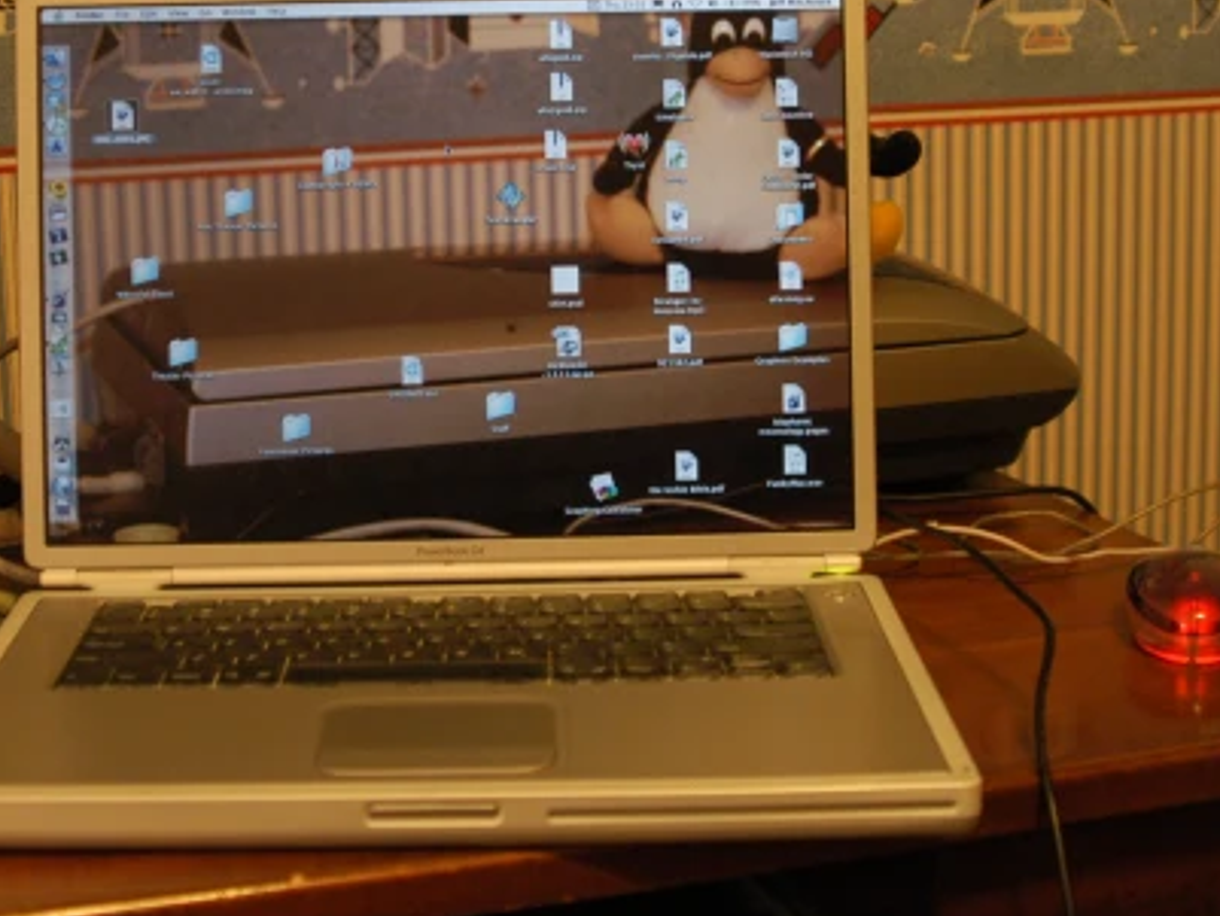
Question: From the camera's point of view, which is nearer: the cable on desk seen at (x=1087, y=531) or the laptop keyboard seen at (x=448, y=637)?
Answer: the laptop keyboard

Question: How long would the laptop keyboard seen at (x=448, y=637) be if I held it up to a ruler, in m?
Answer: About 0.260 m, I think.

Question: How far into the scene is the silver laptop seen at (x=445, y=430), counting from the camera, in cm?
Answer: 108.8 cm from the camera.

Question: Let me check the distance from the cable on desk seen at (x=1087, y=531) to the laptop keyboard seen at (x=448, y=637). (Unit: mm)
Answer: Approximately 323 mm.

